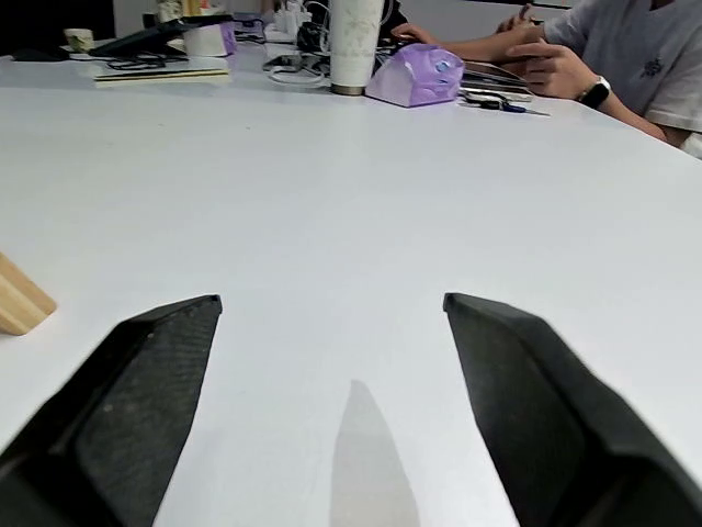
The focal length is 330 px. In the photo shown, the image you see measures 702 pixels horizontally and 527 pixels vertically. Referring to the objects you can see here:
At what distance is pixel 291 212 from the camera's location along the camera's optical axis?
227 mm

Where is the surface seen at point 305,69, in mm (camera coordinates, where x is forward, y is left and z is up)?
(636, 77, 405)

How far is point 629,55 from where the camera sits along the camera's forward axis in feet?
2.240

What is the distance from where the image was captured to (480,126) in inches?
16.58

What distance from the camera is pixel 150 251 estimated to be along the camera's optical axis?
185 mm

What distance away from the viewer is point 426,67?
45.0 cm

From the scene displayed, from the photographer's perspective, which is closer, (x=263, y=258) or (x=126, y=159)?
(x=263, y=258)

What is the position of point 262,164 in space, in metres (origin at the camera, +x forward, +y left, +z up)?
(0.287, 0.072, 0.102)

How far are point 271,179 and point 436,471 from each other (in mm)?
230

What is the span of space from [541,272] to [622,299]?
41 millimetres

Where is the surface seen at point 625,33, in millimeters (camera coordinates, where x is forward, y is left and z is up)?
(683, -588, 522)

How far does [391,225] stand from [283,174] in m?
0.110

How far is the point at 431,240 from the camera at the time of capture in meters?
0.212

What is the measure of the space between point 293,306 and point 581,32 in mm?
1031

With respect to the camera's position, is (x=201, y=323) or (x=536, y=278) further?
(x=536, y=278)

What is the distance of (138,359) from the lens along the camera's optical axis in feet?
0.208

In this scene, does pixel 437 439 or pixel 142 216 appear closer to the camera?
pixel 437 439

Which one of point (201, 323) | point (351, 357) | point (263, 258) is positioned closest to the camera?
point (201, 323)

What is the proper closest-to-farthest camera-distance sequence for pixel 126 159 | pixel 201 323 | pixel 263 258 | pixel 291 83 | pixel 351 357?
pixel 201 323, pixel 351 357, pixel 263 258, pixel 126 159, pixel 291 83

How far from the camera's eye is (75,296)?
6.15 inches

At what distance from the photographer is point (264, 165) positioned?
0.285 m

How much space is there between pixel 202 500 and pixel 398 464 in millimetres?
61

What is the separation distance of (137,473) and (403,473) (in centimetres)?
7.8
